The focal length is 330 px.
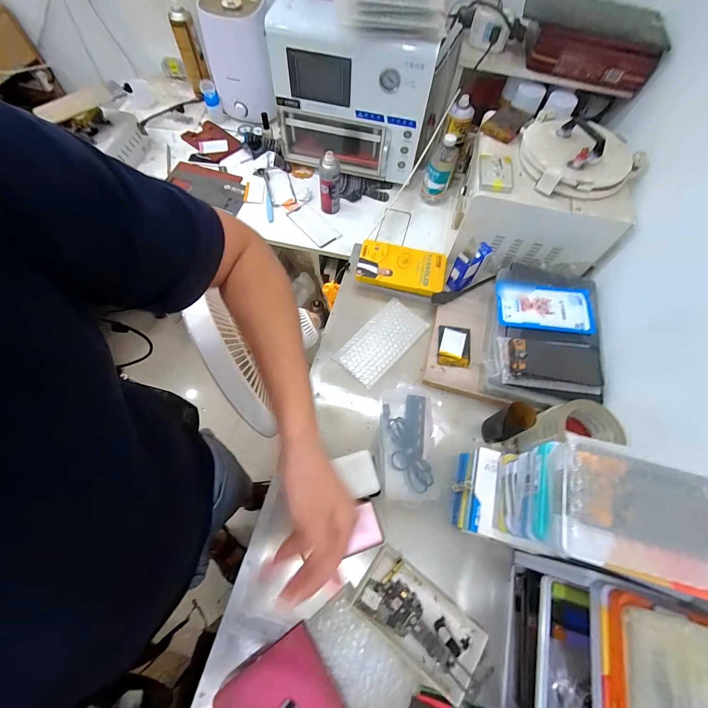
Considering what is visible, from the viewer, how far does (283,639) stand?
459mm

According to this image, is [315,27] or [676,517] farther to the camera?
[315,27]

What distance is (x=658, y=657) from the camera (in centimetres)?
28.6

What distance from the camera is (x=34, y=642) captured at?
0.320m

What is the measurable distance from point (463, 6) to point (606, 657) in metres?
1.143

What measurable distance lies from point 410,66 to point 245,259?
62.6cm

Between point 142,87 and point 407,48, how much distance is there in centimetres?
103.1

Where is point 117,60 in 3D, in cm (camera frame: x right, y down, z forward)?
(-80.5, -99.7, 110.9)

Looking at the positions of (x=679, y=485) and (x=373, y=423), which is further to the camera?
(x=373, y=423)

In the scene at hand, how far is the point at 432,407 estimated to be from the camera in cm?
62.4

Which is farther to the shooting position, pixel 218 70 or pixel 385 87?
pixel 218 70

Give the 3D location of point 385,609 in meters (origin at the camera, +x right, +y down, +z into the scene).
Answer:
(0.046, 0.375, 0.479)

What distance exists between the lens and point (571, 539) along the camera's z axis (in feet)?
0.914

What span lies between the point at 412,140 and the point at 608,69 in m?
0.416

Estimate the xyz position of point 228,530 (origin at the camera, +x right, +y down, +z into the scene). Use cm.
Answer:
(-44.4, 62.3, 115.4)

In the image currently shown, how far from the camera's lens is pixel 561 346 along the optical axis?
0.584 meters

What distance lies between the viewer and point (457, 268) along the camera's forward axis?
2.154 feet

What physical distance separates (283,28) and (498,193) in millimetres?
568

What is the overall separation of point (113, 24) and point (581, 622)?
1828 millimetres

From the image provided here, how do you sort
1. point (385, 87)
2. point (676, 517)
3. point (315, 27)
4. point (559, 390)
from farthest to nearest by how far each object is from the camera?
point (385, 87)
point (315, 27)
point (559, 390)
point (676, 517)

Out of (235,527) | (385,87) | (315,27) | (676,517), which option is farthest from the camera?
(235,527)

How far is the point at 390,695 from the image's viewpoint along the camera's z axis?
1.462ft

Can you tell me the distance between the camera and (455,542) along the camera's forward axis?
699 mm
